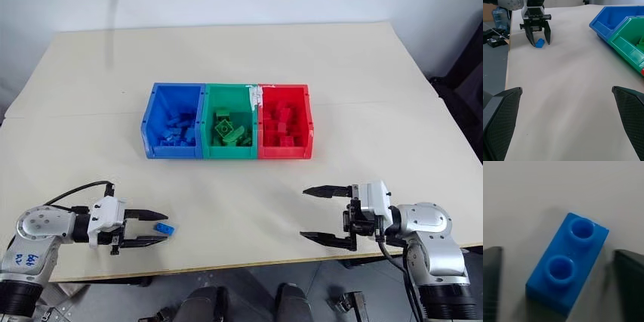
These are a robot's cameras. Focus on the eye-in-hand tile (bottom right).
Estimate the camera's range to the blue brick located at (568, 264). 3.6 in
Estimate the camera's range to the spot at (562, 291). 3.5 in
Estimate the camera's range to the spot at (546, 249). 3.8 in
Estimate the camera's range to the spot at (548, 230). 4.2 in
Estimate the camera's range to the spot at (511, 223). 4.3 in
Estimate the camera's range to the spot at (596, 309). 3.8 in
